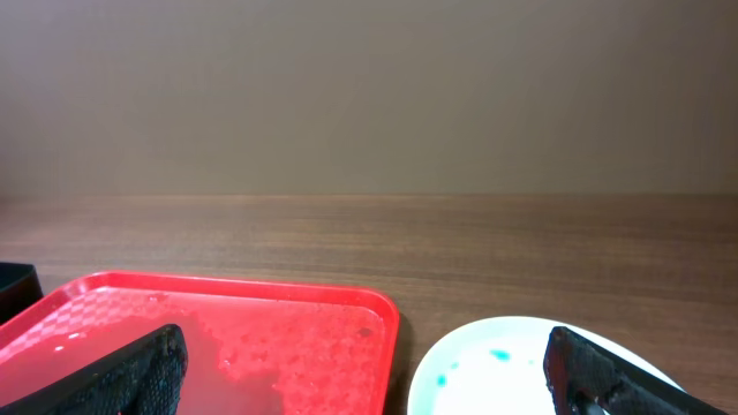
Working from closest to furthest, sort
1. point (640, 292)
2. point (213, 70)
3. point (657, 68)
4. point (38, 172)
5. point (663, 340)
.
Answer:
point (663, 340), point (640, 292), point (657, 68), point (213, 70), point (38, 172)

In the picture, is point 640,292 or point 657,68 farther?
point 657,68

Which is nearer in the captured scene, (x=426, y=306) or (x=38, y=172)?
(x=426, y=306)

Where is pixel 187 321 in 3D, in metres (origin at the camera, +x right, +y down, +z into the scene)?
(-0.184, 0.119, 0.384)

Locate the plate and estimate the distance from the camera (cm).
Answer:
(496, 369), 29.1 cm

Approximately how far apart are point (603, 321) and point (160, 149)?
2.345ft

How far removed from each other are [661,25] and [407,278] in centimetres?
45.4

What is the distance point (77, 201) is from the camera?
28.59 inches

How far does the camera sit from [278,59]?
1.875 ft

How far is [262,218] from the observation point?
0.591 m

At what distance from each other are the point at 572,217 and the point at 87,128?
0.837 m

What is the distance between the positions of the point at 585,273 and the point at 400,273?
0.200m

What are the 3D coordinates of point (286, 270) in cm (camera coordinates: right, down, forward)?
(-9.7, 7.8, 45.7)

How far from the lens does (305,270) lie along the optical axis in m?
0.454

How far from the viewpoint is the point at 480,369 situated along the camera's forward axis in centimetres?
29.1

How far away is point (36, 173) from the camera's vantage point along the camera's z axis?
757 millimetres

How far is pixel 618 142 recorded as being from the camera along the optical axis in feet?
1.772

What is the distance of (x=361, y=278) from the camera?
1.412ft

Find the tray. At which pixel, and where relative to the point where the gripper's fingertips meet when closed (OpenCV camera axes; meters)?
(300, 311), offset (-0.067, 0.073, 0.288)
